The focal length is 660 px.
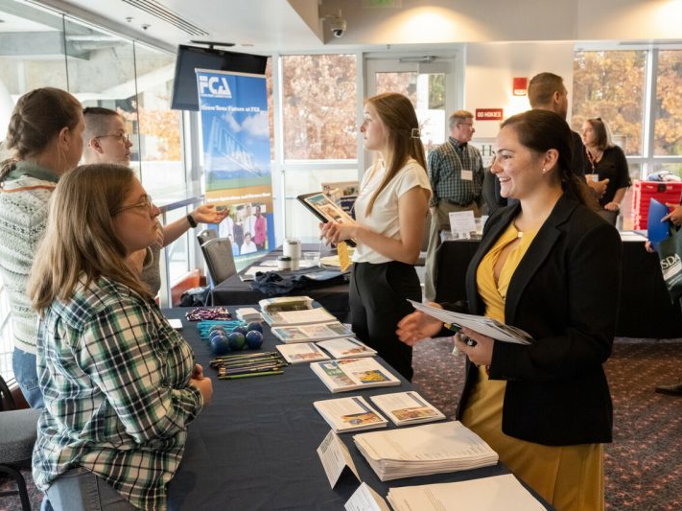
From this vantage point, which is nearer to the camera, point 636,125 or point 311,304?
point 311,304

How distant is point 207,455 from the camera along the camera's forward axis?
4.97 feet

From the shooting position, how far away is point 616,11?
6.74 meters

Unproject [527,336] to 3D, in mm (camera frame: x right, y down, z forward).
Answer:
(431, 189, 1521)

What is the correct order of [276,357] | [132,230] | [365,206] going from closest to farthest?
[132,230], [276,357], [365,206]

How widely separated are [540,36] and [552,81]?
398 centimetres

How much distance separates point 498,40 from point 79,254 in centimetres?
641

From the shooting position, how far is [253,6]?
463cm

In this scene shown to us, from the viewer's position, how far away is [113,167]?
55.1 inches

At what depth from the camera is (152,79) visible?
6254 mm

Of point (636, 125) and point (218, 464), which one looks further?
point (636, 125)

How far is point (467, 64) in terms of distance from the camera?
704 centimetres

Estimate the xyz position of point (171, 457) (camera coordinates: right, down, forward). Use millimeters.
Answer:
(-353, 421, 1382)

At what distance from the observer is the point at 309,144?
769 centimetres

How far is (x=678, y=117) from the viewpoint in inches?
295

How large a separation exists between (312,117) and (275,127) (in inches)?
17.3

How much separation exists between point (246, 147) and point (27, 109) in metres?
4.47

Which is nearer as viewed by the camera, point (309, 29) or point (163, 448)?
point (163, 448)

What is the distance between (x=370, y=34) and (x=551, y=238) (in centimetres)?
588

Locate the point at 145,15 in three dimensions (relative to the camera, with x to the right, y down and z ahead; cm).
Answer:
(-143, -175, 486)

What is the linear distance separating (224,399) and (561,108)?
7.86 ft

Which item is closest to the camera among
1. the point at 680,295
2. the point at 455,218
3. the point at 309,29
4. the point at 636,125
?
the point at 680,295

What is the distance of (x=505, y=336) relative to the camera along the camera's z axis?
1433 mm
